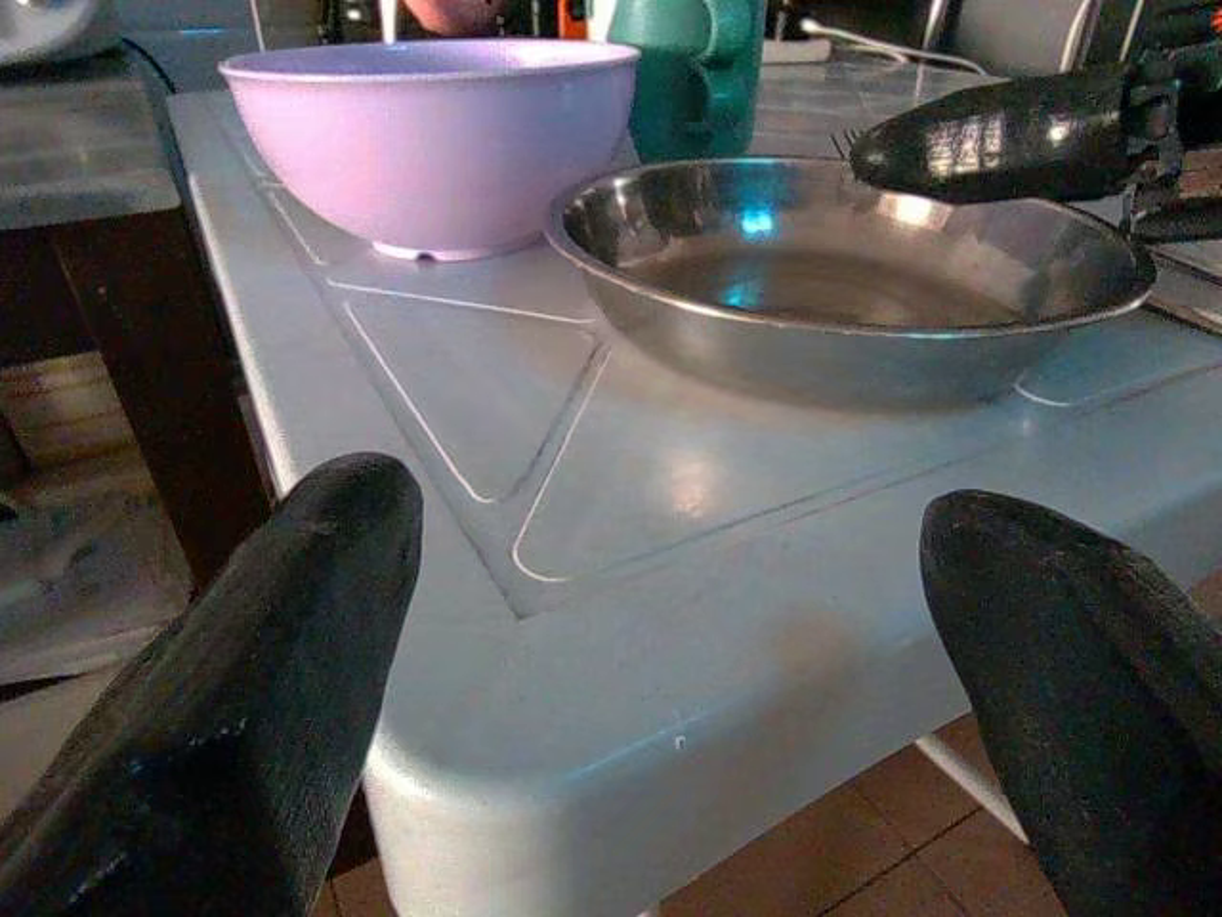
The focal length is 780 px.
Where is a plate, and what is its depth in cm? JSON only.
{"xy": [841, 266], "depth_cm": 25.1}
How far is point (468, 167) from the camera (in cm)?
23.1
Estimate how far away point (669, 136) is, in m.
0.33
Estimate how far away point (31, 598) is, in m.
0.78
